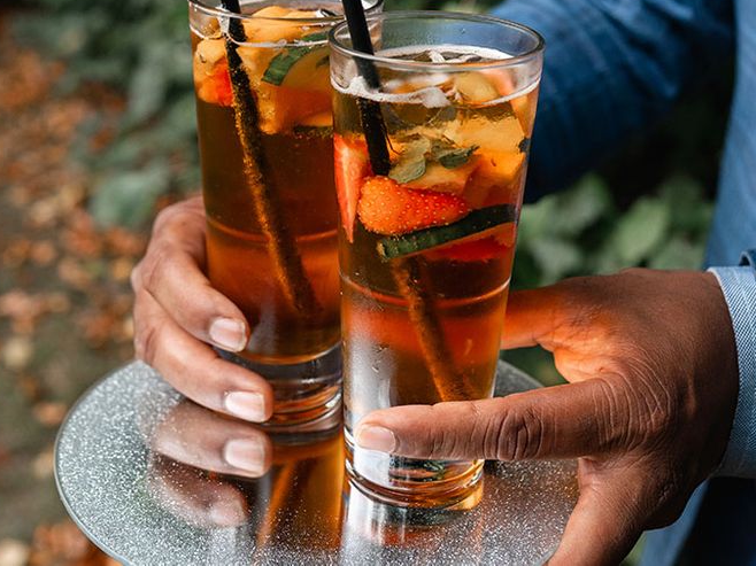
(1) Given 1000 millimetres, is the glitter cake stand nearer the camera than that? Return JSON.
Solution: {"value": true}
(2) Give me the depth of the black drinking straw at pixel [377, 153]. In mm, please. Return JSON.
Solution: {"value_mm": 519}
(3) Depth of the strawberry slice at pixel [406, 207] from the viewer? In mm, please. Return JSON.
Solution: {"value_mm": 516}
(4) In the actual world, the orange cocktail drink at pixel [427, 222] is how far from the glitter cake stand at pixel [285, 496]? In mm, please. Return JSON.
Solution: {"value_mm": 124}
(5) How far does the cucumber slice at pixel [445, 232] lie from the point of view of this shot? In mm, please. Return JSON.
Solution: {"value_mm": 517}
(6) From this vantage point, how far off is the orange cocktail drink at pixel [427, 222]? In mm, please. Return JSON.
Solution: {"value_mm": 516}
(7) how far between the strawberry slice at pixel [406, 207] and the cucumber slice at pixel [445, 232]
In mm, please. Return JSON.
Solution: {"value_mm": 15}
